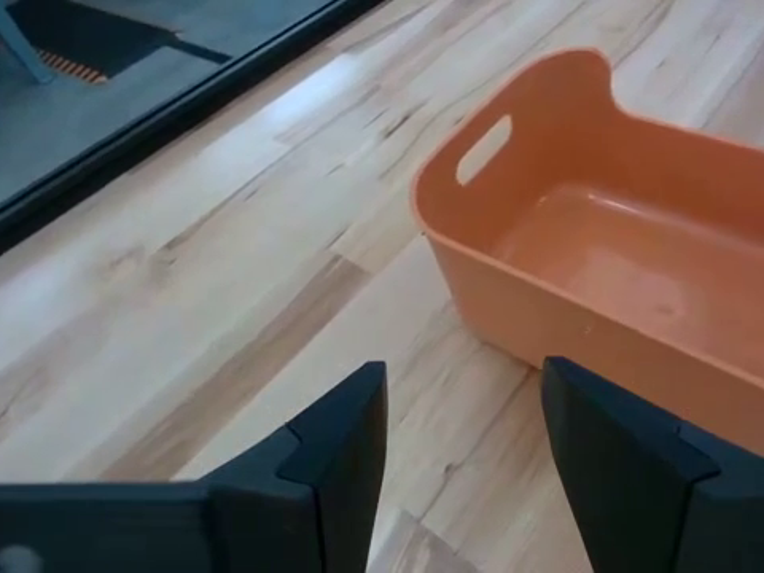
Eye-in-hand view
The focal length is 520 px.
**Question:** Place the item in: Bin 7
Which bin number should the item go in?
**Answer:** Bin 7

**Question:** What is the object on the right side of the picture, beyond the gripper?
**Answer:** It is an orange plastic basket with a handle slot in its end.

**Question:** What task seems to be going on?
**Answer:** The gripper seems to be moving near an orange container on a wooden surface, perhaps to pick something up or put something in it.

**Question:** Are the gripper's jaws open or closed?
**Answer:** Open

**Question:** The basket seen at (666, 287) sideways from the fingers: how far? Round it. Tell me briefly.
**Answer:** 12 cm right, roughly.

